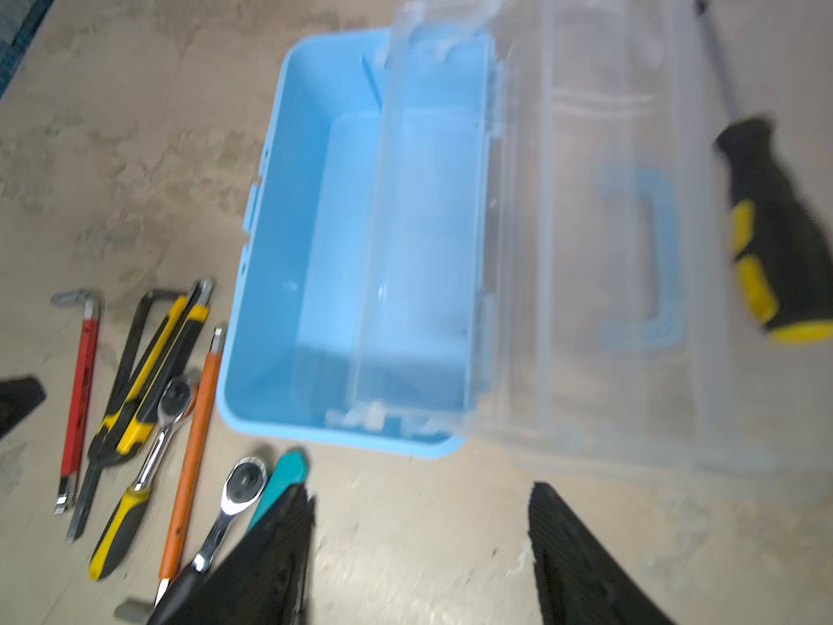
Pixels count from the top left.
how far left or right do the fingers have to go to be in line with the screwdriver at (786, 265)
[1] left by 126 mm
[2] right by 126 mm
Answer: 2
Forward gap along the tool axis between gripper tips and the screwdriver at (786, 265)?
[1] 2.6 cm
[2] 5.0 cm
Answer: 2
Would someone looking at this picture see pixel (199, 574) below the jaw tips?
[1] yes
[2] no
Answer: 1
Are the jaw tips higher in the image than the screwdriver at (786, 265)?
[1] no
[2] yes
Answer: 1
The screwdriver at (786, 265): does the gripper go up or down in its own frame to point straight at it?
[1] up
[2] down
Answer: 1
